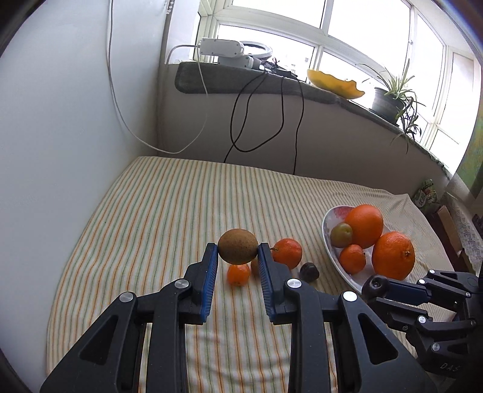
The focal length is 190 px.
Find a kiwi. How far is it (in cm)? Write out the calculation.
Location: (237, 245)
Opposite edges: (217, 246), (257, 246)
Size in pixels = 257 − 217 = 40 px
Actual size ≈ 2.6 cm
Depth = focal length × actual size ÷ size in pixels = 190 × 2.6 ÷ 40 = 12.3 cm
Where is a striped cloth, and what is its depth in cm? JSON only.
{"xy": [153, 225], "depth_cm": 22.3}
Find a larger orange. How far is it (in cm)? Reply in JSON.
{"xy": [364, 219], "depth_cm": 21.4}
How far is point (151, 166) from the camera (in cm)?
32.0
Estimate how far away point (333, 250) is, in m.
0.214
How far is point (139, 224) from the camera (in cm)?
22.0
